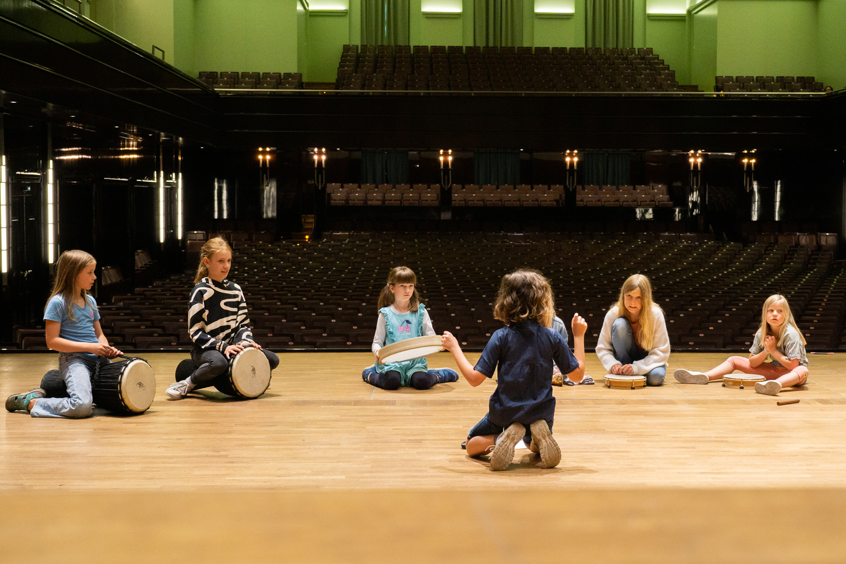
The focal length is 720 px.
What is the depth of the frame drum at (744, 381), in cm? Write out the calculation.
Endpoints: (723, 380), (766, 380)
Real span ≈ 34.7 cm
Apparent span = 766 - 723 = 43 px
Depth = focal length * real span / apparent span = 720 * 34.7 / 43 = 581.0 cm
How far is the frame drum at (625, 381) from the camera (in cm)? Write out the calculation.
Endpoints: (604, 380), (645, 382)
Real span ≈ 33.3 cm
Apparent span = sqrt((645 - 604)^2 + (382 - 380)^2) = 41 px
Depth = focal length * real span / apparent span = 720 * 33.3 / 41 = 584.8 cm
